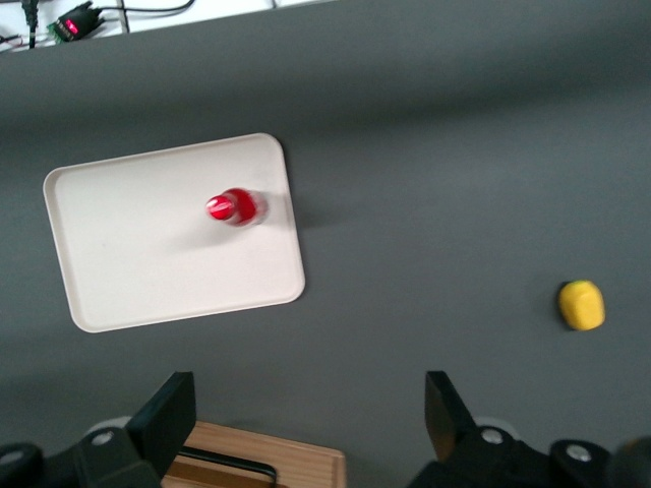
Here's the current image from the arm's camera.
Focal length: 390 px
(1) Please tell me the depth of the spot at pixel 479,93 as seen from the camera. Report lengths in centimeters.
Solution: 59.7 centimeters
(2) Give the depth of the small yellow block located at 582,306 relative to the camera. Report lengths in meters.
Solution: 0.588 meters
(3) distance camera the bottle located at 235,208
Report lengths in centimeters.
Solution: 46.2 centimeters
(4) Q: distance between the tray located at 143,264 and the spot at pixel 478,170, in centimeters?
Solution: 54.7 centimeters
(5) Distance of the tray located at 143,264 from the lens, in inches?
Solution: 24.4 inches
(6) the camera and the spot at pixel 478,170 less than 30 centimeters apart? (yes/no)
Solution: no
